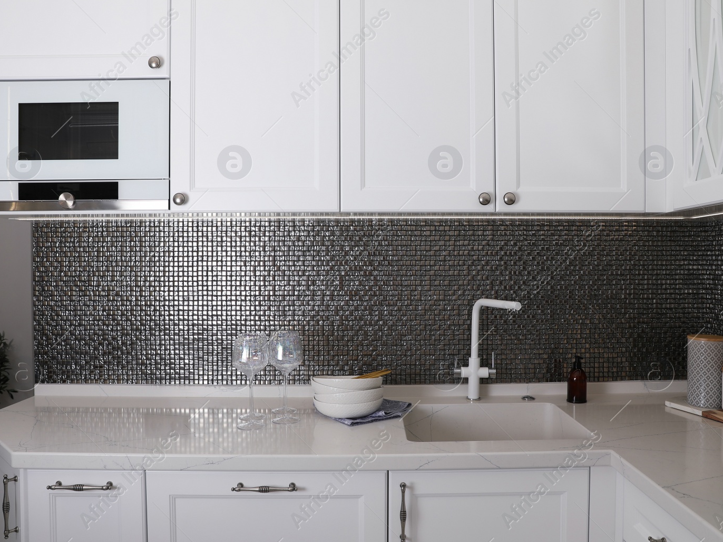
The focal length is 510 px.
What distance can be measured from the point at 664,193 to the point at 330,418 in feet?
4.24

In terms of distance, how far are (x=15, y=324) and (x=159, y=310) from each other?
1597 millimetres

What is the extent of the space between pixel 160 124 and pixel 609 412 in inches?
69.0

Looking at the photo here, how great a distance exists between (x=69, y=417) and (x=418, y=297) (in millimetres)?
1268

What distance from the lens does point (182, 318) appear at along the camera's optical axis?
1933 mm

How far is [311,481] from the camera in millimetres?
1357

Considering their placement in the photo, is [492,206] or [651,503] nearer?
[651,503]

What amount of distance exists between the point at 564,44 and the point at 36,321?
2.11 metres

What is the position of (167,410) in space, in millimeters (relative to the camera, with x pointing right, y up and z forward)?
(-667, -481, 1739)

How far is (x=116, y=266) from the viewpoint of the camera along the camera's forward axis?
1.92m

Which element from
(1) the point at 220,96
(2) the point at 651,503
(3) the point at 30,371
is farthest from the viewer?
(3) the point at 30,371

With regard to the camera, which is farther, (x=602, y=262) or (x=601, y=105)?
(x=602, y=262)

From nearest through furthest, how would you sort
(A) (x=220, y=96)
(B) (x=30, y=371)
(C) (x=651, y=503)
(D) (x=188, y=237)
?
(C) (x=651, y=503) < (A) (x=220, y=96) < (D) (x=188, y=237) < (B) (x=30, y=371)

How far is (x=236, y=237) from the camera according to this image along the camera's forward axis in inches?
76.0

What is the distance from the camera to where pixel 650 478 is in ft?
3.98

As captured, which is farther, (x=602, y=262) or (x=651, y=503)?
(x=602, y=262)

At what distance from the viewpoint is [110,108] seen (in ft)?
5.19

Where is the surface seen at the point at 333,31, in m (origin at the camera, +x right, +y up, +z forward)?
(-0.09, 0.76, 1.61)

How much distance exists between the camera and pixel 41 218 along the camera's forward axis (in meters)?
1.82

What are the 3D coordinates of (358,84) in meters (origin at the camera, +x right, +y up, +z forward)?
(-0.01, 0.59, 1.61)

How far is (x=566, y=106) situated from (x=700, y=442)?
1.06 meters

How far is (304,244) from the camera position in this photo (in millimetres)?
1941

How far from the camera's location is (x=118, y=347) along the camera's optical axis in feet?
6.31
